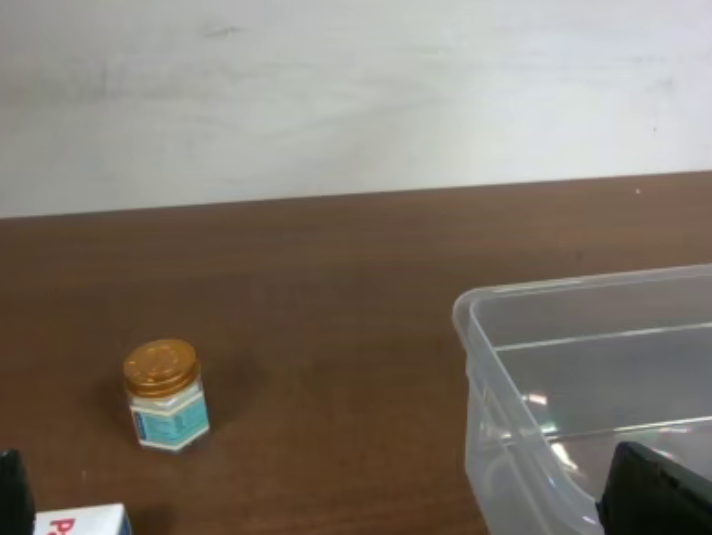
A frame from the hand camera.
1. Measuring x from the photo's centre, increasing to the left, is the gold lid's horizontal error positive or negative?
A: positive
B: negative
A
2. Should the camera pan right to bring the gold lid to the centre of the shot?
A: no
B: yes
A
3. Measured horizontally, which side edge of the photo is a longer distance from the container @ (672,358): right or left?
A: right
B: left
B
